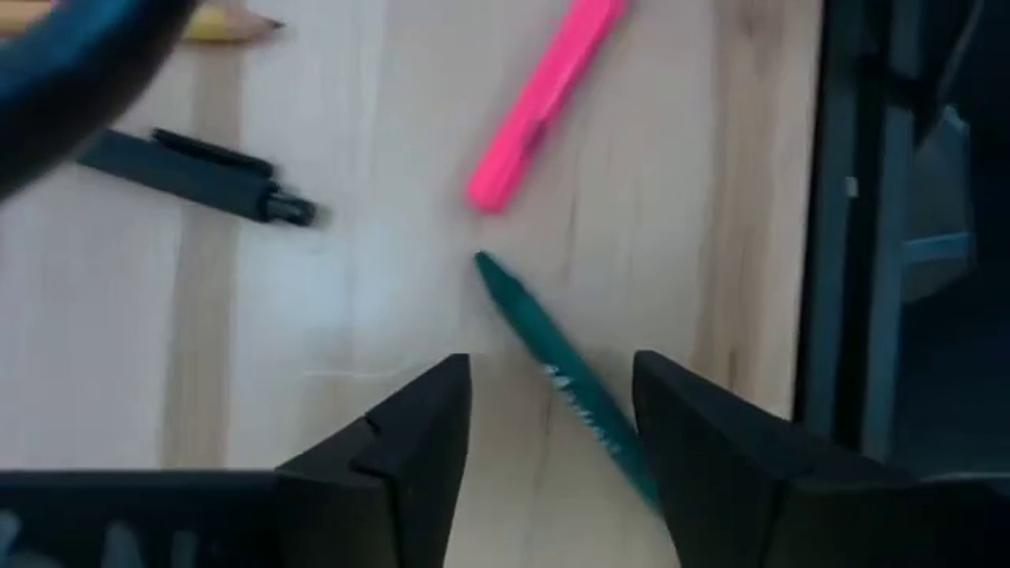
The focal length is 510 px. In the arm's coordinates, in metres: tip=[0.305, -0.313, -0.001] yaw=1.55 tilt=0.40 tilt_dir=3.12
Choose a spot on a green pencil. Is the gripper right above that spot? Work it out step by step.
Green pencil: at (573, 377)
Going straight down, the gripper lands at: (554, 376)
Error right in the picture ≈ 0.004 m
Error up in the picture ≈ 0.000 m
Picture right, in the arm's axes = (cos(yaw), sin(yaw)) = (cos(1.55), sin(1.55)) = (0.021, 1.000)
Picture up, in the arm's axes = (-sin(yaw), cos(yaw)) = (-1.000, 0.021)
Move = error right · picture right + error up · picture up = 0.004 · (0.021, 1.000) + 0.000 · (-1.000, 0.021) = (0.000, 0.004) m
Goal = tip + move = (0.305, -0.313) + (0.000, 0.004) = (0.305, -0.309) m
Distance to move = √(0.000² + 0.004²) = 0.004 m
Lined up (within 0.02 m)? 0.004 < 0.02, so yes
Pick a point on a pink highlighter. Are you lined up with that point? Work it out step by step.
Pink highlighter: at (496, 190)
Going straight down, the gripper lands at: (554, 376)
Error right in the picture ≈ -0.013 m
Error up in the picture ≈ 0.041 m
Picture right, in the arm's axes = (cos(yaw), sin(yaw)) = (cos(1.55), sin(1.55)) = (0.021, 1.000)
Picture up, in the arm's axes = (-sin(yaw), cos(yaw)) = (-1.000, 0.021)
Move = error right · picture right + error up · picture up = -0.013 · (0.021, 1.000) + 0.041 · (-1.000, 0.021) = (-0.041, -0.012) m
Goal = tip + move = (0.305, -0.313) + (-0.041, -0.012) = (0.264, -0.325) m
Distance to move = √((-0.041)² + (-0.012)²) = 0.043 m
Lined up (within 0.02 m)? 0.043 ≥ 0.02, so no
